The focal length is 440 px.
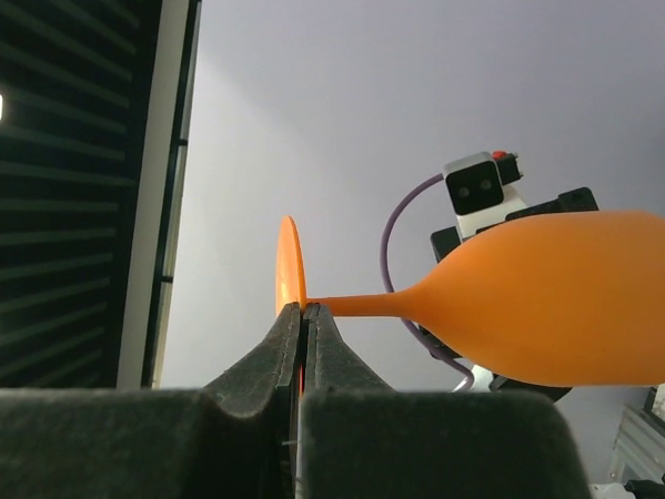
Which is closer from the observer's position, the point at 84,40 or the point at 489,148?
the point at 489,148

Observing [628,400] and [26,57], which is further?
[26,57]

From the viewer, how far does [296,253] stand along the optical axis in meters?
0.156

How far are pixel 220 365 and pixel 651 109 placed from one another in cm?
93.0

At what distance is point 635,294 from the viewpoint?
6.50 inches

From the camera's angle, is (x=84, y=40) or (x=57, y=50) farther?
(x=84, y=40)

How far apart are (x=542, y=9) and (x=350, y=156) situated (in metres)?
0.417

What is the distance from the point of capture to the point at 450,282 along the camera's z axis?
7.19 inches

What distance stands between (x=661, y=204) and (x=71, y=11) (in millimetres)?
2817

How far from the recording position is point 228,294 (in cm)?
87.2

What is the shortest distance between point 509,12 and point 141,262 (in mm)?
2756

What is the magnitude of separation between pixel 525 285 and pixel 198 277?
78.3 centimetres

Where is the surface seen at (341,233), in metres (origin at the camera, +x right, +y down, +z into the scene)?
(0.017, -0.031, 0.834)

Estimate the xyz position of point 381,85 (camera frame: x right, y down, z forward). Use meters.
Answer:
(0.089, -0.299, 0.798)

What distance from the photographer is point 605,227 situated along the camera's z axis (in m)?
0.183

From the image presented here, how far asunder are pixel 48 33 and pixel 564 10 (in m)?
2.487

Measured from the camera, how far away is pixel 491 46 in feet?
2.529

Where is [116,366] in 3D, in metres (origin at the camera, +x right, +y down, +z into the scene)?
(-1.533, 0.829, 3.035)

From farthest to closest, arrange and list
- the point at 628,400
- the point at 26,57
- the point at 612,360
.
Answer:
the point at 26,57 > the point at 628,400 > the point at 612,360

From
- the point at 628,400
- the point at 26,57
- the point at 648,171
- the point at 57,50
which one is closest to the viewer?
the point at 648,171

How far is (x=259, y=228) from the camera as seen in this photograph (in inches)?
33.47

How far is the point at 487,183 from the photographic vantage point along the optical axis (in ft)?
1.161

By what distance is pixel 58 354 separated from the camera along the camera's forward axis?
2.647 meters
